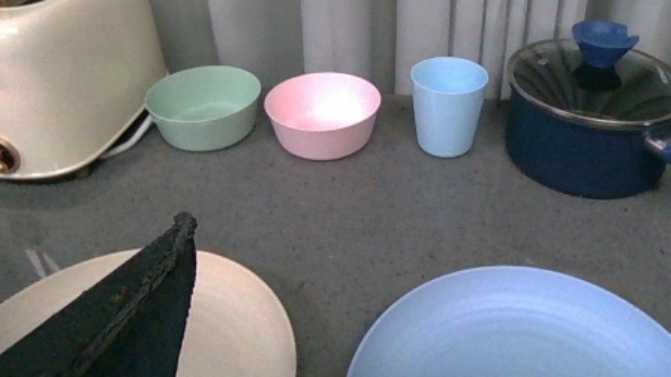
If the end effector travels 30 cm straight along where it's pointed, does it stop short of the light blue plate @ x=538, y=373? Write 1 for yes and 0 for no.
0

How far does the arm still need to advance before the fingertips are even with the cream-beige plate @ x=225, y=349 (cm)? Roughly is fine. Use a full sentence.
The fingertips would draw level with the cream-beige plate @ x=225, y=349 after a forward move of 18 cm.

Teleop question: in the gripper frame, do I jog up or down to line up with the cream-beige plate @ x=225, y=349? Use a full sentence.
To aim directly at the cream-beige plate @ x=225, y=349, the end effector must shift, in its own frame, down.

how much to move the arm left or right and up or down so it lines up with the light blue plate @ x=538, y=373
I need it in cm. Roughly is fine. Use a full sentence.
In its own frame, the gripper should go toward the light blue plate @ x=538, y=373 by 9 cm to the right and 27 cm down.

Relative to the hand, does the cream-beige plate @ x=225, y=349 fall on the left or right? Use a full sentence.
In this image, the cream-beige plate @ x=225, y=349 sits on the gripper's left.

